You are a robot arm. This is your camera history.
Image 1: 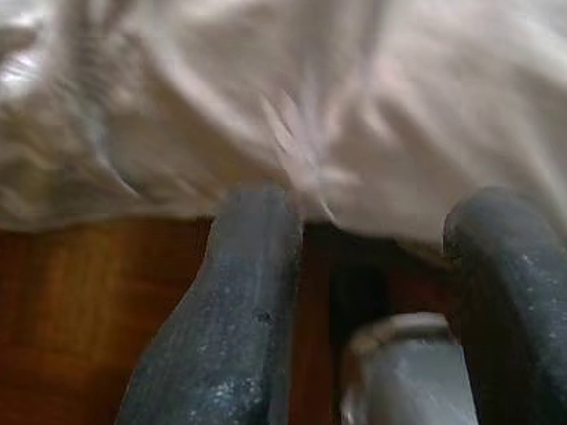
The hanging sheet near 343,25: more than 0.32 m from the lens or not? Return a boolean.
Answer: false
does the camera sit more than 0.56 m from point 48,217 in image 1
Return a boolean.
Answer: false
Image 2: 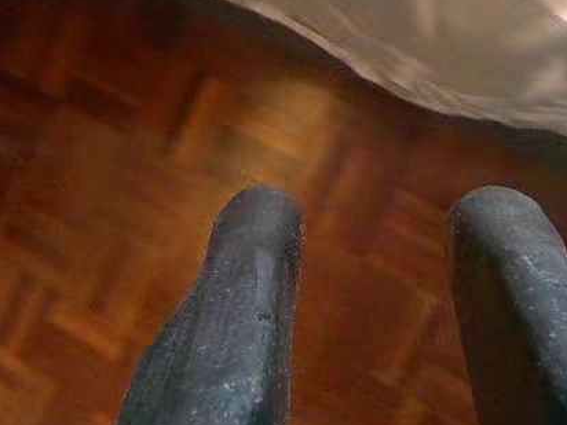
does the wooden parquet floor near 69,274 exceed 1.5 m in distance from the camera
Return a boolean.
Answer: false
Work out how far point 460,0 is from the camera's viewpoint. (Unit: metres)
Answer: about 0.294 m
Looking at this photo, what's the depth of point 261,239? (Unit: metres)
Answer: about 0.081 m
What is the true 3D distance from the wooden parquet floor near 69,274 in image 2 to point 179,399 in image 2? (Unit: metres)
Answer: about 0.888 m
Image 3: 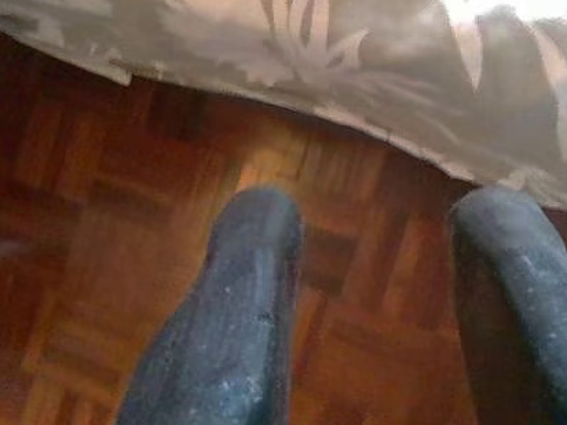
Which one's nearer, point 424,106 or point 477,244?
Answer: point 477,244
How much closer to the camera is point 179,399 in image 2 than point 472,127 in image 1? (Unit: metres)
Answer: 0.173 m
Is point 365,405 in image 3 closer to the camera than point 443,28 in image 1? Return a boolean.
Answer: false
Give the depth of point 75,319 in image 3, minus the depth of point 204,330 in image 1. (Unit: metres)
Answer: 0.725 m
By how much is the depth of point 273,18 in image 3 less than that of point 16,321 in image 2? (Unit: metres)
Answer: 0.611 m
